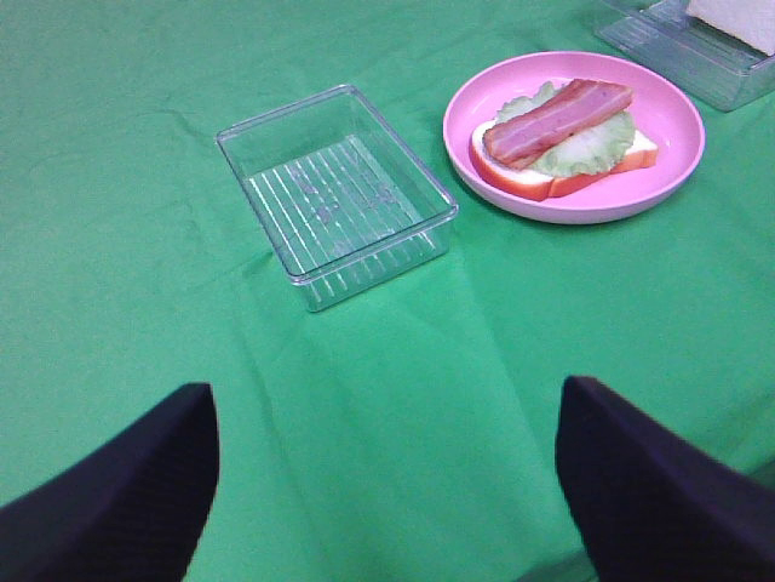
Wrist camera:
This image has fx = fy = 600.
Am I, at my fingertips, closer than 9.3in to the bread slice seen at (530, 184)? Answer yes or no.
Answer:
no
